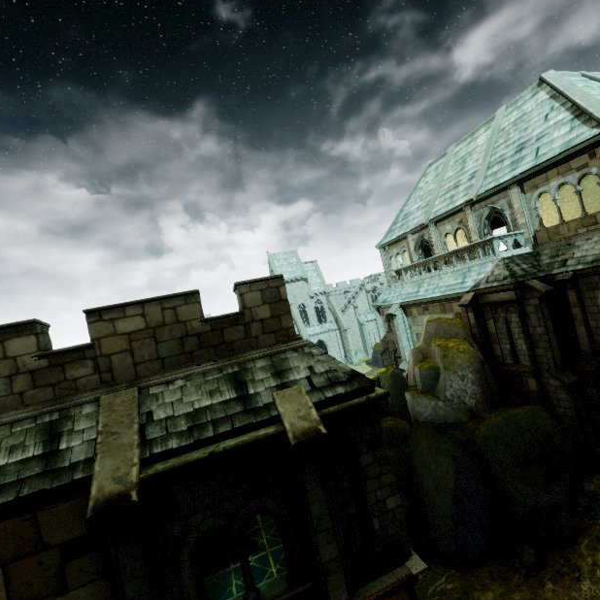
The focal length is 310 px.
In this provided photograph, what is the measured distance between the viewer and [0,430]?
21.1ft

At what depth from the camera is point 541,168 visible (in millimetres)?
15812

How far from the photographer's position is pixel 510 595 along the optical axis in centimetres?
1091

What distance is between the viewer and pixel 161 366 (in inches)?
306

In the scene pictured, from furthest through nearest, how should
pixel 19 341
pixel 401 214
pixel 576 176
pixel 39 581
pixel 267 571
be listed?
1. pixel 401 214
2. pixel 576 176
3. pixel 267 571
4. pixel 19 341
5. pixel 39 581

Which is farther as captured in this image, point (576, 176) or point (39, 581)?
point (576, 176)

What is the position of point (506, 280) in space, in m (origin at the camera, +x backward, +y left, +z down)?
(-15.23, -10.03, -0.95)

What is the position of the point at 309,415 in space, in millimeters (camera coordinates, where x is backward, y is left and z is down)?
(-7095, -207, 2647)

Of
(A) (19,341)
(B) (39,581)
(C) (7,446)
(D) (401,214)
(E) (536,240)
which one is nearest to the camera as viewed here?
(B) (39,581)

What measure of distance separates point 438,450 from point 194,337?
1264 cm

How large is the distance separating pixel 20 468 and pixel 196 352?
3957 mm

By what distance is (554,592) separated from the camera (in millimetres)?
10496

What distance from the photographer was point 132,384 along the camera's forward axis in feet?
24.3

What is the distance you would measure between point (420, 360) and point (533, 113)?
51.5 feet

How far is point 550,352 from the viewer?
14553mm

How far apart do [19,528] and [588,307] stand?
20.7 m

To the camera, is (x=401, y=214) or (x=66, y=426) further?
(x=401, y=214)

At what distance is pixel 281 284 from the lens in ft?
29.2

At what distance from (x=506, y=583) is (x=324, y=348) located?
48.0 m

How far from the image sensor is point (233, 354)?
829 centimetres

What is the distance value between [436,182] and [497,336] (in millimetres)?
14673

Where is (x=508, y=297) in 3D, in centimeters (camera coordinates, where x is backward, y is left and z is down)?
(-1541, -1025, -10)

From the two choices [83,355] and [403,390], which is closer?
[83,355]
